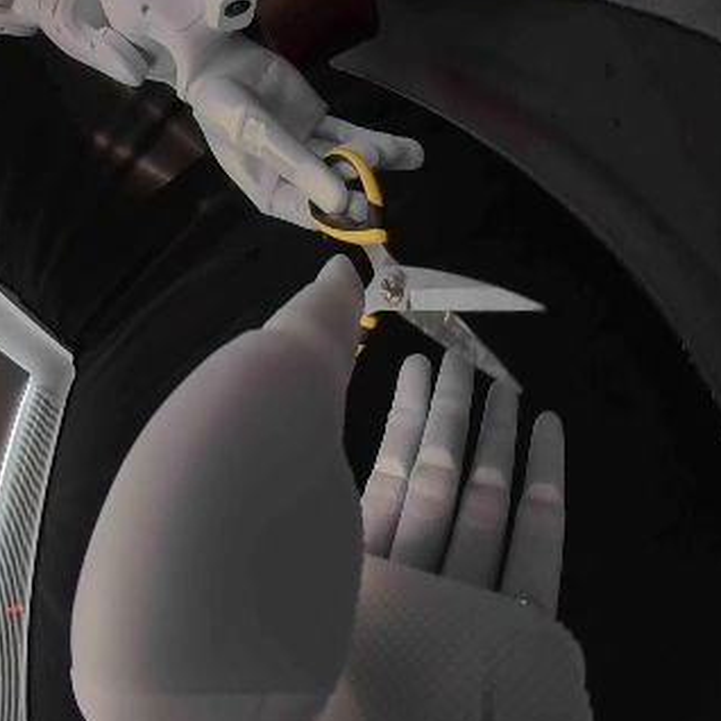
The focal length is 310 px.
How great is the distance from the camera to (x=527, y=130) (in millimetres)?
169

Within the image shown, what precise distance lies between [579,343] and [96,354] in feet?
5.349

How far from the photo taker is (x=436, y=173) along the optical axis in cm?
73.6

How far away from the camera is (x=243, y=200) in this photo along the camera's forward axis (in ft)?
3.386

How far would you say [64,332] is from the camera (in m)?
1.052

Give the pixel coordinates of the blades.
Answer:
(459, 293)

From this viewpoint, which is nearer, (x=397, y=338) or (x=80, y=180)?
(x=397, y=338)

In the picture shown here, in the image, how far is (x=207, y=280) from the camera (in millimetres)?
887

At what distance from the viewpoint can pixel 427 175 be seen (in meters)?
0.742

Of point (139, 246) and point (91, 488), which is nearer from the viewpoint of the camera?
point (91, 488)

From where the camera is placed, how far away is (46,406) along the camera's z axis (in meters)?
0.891

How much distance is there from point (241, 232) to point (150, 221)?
0.471 meters

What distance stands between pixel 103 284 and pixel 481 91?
148.8 cm

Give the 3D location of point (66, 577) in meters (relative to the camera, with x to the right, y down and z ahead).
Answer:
(-0.861, 0.494, 0.542)

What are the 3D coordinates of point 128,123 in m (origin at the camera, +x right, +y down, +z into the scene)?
(-0.783, -0.711, 0.790)

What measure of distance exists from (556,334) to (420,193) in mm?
422

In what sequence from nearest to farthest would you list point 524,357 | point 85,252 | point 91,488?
point 524,357 < point 91,488 < point 85,252

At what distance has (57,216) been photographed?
813 millimetres
